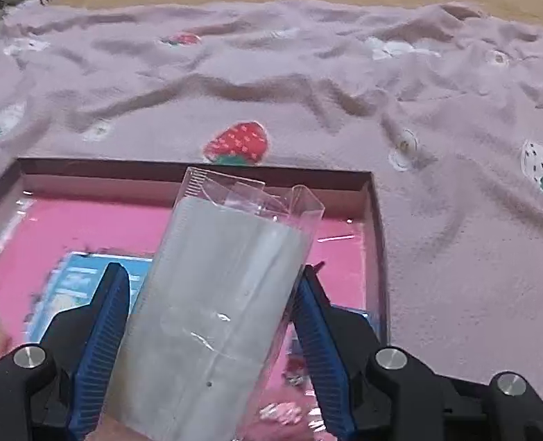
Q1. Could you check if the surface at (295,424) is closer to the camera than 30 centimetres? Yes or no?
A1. Yes

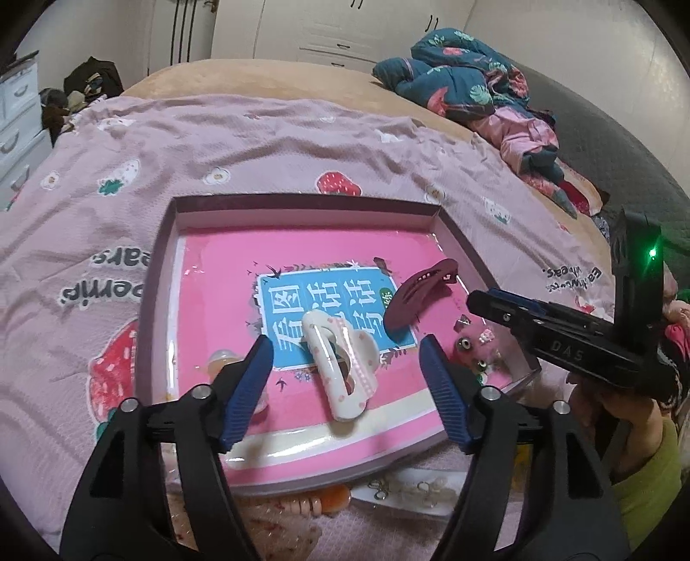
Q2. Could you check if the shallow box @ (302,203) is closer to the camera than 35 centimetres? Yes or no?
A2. Yes

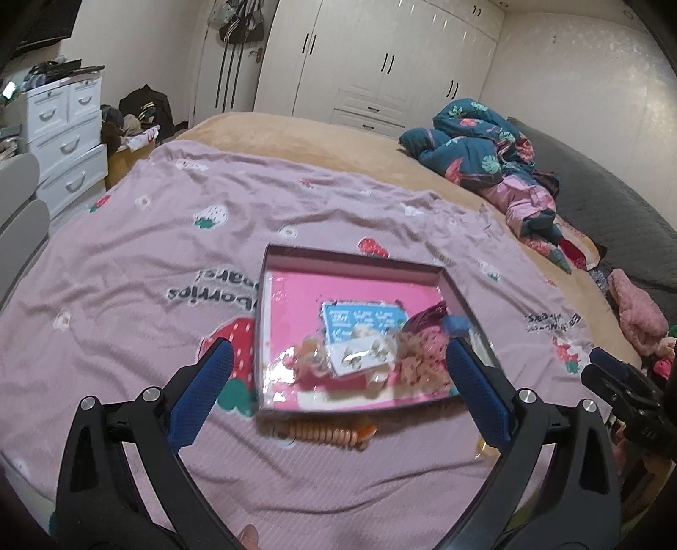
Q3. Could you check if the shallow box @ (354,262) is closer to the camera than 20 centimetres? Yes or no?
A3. No

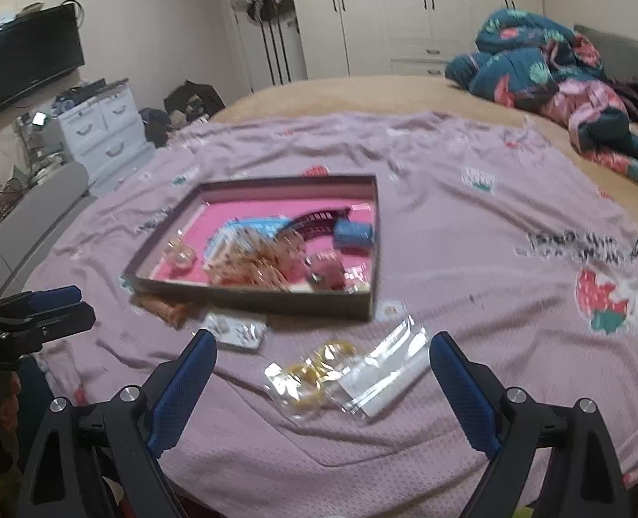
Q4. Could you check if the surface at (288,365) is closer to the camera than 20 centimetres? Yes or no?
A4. No

